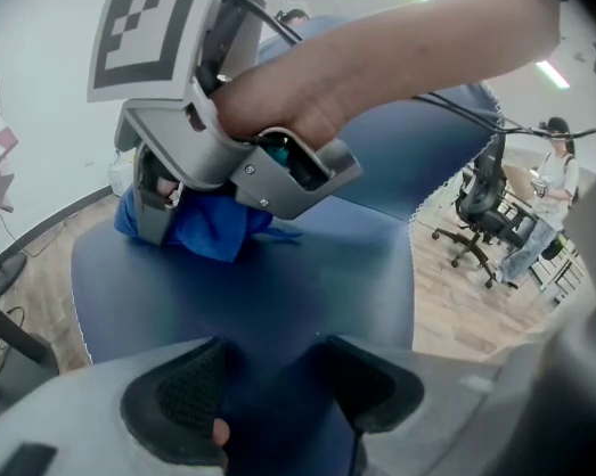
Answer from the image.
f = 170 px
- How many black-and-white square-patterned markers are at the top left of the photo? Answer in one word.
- One
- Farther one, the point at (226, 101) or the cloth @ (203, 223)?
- The cloth @ (203, 223)
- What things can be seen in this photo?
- A blue padded chair, a blue cloth, two grippers, a hand and forearm, a black-and-white marker, a black office chair, and a person in the background.
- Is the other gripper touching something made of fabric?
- Yes, a blue cloth.
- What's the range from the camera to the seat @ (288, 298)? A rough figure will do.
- Approx. 13 centimetres
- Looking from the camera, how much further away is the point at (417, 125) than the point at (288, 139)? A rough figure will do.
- Approx. 10 centimetres
